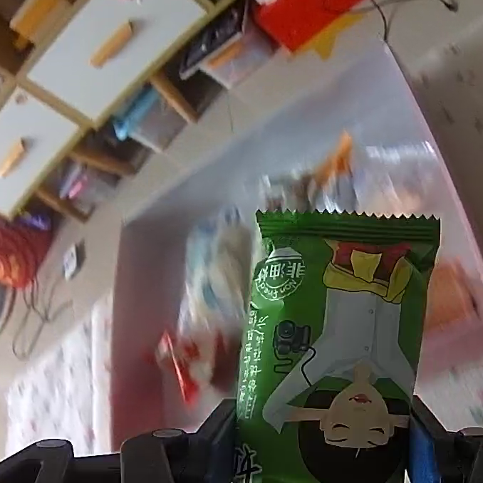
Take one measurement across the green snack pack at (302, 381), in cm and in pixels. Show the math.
True size ≈ 3.9 cm
Edges: (240, 375), (413, 393)
Apparent size = sqrt((413 - 240)^2 + (393 - 375)^2) = 174 px
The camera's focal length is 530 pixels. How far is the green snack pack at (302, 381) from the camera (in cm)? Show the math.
Distance from the camera = focal length * true size / apparent size = 530 * 3.9 / 174 = 11.9 cm
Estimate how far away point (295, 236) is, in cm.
11.9
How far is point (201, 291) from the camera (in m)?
0.331
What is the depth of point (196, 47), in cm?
101.2
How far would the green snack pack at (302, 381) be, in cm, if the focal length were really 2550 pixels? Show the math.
Distance from the camera = focal length * true size / apparent size = 2550 * 3.9 / 174 = 57.2 cm
